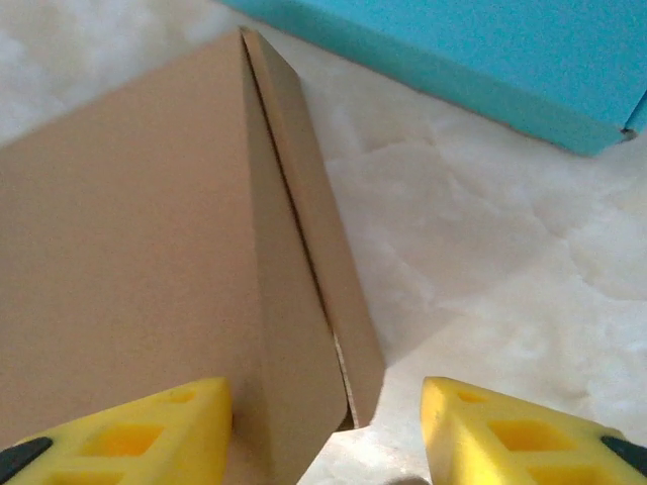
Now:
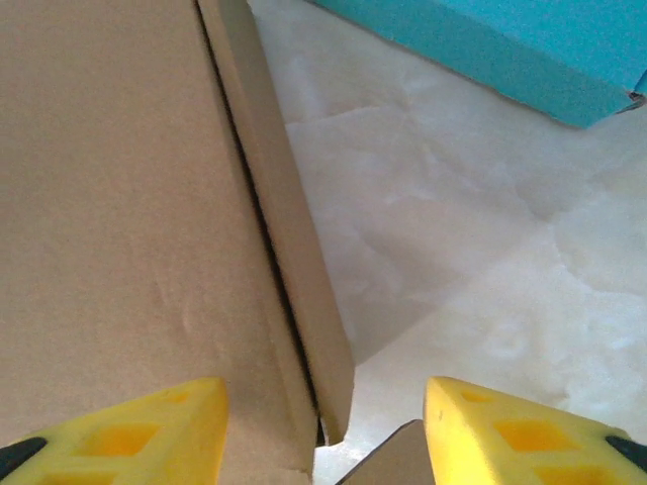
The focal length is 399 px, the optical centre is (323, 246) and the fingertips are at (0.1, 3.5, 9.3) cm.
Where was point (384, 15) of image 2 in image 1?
[410, 68]
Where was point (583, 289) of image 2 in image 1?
[599, 297]
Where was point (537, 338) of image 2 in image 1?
[557, 342]
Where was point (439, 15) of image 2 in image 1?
[454, 70]
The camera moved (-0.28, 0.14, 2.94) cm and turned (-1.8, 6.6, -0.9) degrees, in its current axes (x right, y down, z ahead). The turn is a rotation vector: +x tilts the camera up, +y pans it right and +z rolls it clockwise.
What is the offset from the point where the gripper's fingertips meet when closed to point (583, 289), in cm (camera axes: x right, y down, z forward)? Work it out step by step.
In image 1: (599, 297)
Lens distortion: small
With the camera's turn undone = (599, 297) rotated by (1.8, -6.6, 0.9) degrees = (534, 285)
Disparity in x = 534 − 583 = -49 px
Pixels from centre = 534 − 323 = 211 px
Depth = (focal length × move right − pixels from centre × move ahead) / disparity = (399 × (-0.28) − 211 × 2.94) / (-49) = (-111.72 − 620.34) / (-49) = -732.06 / (-49) = 14.9 cm
Right of the camera = (x − centre x) × depth / focal length = (583 − 323) × 14.9 / 399 = 9.7 cm
Down from the camera = (y − centre y) × depth / focal length = (289 − 246) × 14.9 / 399 = 1.6 cm
From the fingertips = (right, down, depth) − fingertips = (9.7, 1.6, 14.9) − (0.1, 3.5, 9.3) = (9.6, -1.9, 5.6) cm
Between the fingers? no
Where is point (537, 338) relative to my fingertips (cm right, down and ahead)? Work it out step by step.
In image 1: (557, 342)
Lens distortion: small
With the camera's turn undone = (557, 342) rotated by (1.8, -6.6, 0.9) degrees = (496, 327)
Disparity in x = 496 − 537 = -41 px
Pixels from centre = 496 − 323 = 173 px
Depth = (focal length × move right − pixels from centre × move ahead) / disparity = (399 × (-0.28) − 173 × 2.94) / (-41) = (-111.72 − 508.62) / (-41) = -620.34 / (-41) = 15.1 cm
Right of the camera = (x − centre x) × depth / focal length = (537 − 323) × 15.1 / 399 = 8.1 cm
Down from the camera = (y − centre y) × depth / focal length = (338 − 246) × 15.1 / 399 = 3.5 cm
From the fingertips = (right, down, depth) − fingertips = (8.1, 3.5, 15.1) − (0.1, 3.5, 9.3) = (8.0, 0.0, 5.8) cm
Between the fingers? no
